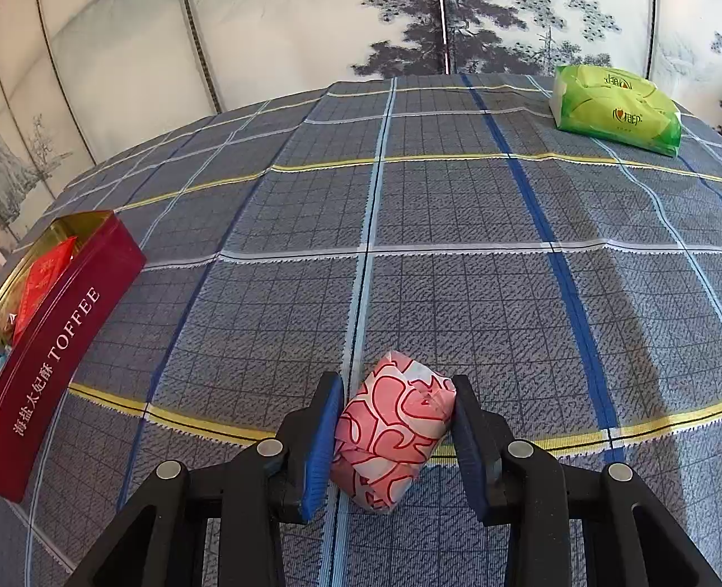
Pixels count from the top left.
Who is nearer to the camera, the spot at (204, 262) or the pink parcel at (392, 430)?
Answer:
pink parcel at (392, 430)
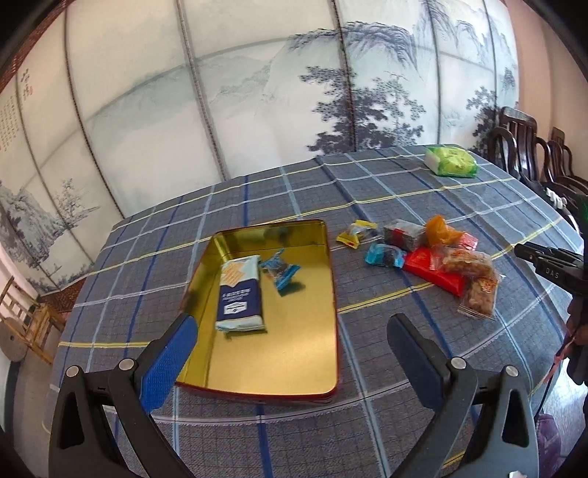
Who is nearer to the camera, the small blue candy at (281, 272) or the green pack at (452, 162)?
Answer:
small blue candy
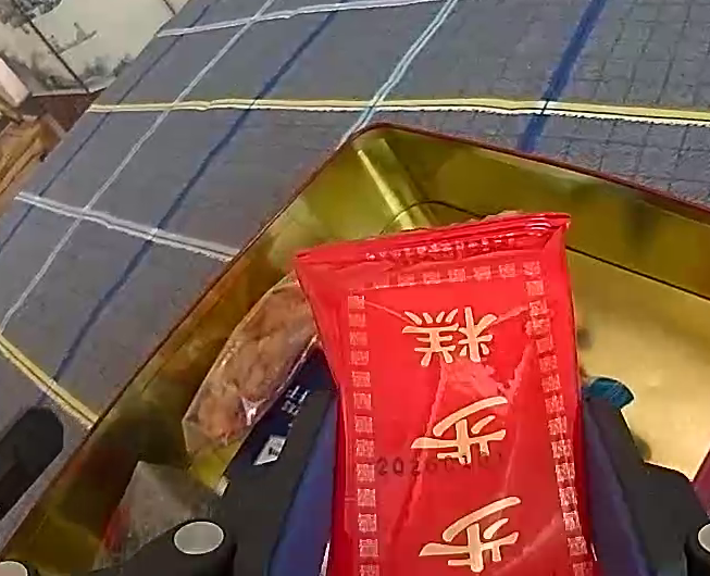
Who is nearer to the camera, the spot at (184, 205) or the red snack packet at (471, 478)?
Answer:
red snack packet at (471, 478)
